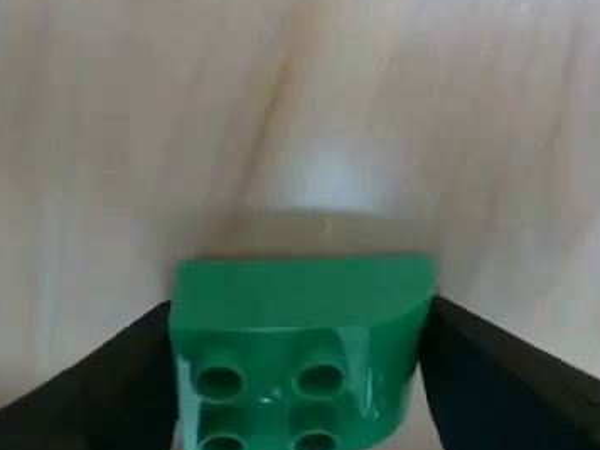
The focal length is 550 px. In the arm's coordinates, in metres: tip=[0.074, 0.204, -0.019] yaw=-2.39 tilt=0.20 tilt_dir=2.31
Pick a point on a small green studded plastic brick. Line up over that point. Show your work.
Small green studded plastic brick: pixel (295, 329)
Where the gripper would land: (290, 322)
Error right in the image ≈ -0.002 m
Error up in the image ≈ 0.023 m
Image right, in the arm's axes = (cos(yaw), sin(yaw)) = (cos(-2.39), sin(-2.39)) = (-0.731, -0.683)
Image up, in the arm's axes = (-sin(yaw), cos(yaw)) = (0.683, -0.731)
Move = error right · image right + error up · image up = -0.002 · (-0.731, -0.683) + 0.023 · (0.683, -0.731) = (0.017, -0.015) m
Goal = tip + move = (0.074, 0.204) + (0.017, -0.015) = (0.091, 0.189) m
Length of the move = √(0.017² + (-0.015)²) = 0.023 m
Lined up to begin with (within 0.02 m)? 0.023 ≥ 0.02, so no
